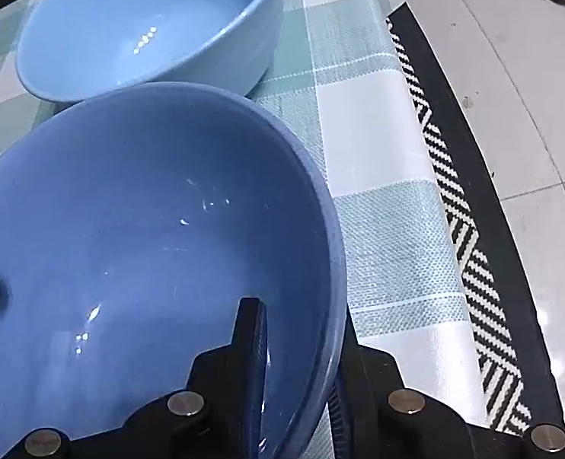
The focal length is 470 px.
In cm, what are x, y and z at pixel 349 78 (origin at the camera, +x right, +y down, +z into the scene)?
(3.9, -8.9, 26.2)

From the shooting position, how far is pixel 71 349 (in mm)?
181

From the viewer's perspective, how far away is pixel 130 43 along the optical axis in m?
0.290

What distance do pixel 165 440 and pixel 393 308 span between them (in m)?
0.151

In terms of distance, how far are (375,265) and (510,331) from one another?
47.6 centimetres

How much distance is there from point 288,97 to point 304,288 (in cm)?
16.2

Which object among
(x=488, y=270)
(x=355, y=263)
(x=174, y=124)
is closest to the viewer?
(x=174, y=124)

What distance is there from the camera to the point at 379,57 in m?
0.262

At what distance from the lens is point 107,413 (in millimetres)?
167

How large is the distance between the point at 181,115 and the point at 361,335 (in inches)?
4.78

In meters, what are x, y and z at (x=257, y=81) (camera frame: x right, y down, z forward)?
(-0.014, -0.082, 0.252)

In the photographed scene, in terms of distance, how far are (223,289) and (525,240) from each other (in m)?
0.595

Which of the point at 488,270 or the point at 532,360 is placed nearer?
the point at 532,360

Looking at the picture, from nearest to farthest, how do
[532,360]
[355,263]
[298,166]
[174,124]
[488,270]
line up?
1. [298,166]
2. [174,124]
3. [355,263]
4. [532,360]
5. [488,270]

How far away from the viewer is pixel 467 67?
30.43 inches

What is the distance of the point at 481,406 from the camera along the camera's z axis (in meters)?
0.182

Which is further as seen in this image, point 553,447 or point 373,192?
point 373,192

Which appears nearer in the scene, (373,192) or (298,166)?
(298,166)

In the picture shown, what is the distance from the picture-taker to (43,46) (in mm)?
238

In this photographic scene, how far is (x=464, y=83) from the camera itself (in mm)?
760

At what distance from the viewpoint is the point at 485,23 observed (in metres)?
0.802

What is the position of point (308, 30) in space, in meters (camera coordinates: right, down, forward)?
(0.017, -0.131, 0.287)
